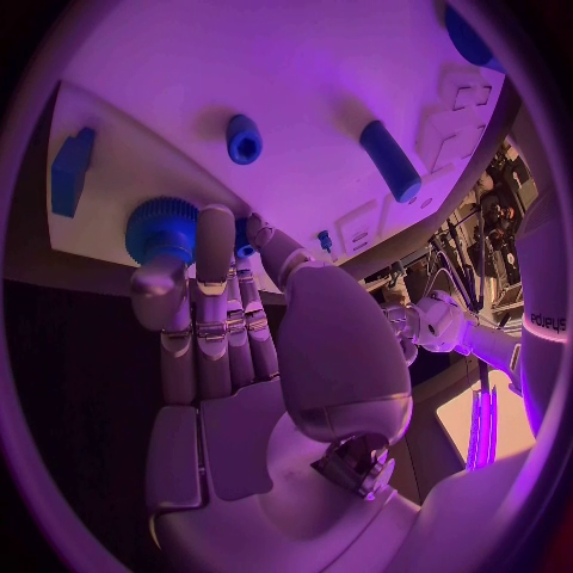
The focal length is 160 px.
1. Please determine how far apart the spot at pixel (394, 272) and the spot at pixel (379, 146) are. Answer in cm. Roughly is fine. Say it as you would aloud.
One hundred sixty-four centimetres
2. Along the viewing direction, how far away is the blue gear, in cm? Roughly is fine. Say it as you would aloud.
Eight centimetres
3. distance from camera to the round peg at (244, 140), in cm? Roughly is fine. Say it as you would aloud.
Five centimetres
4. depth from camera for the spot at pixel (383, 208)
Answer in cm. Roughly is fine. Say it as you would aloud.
Seventeen centimetres
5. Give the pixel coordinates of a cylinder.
(390, 159)
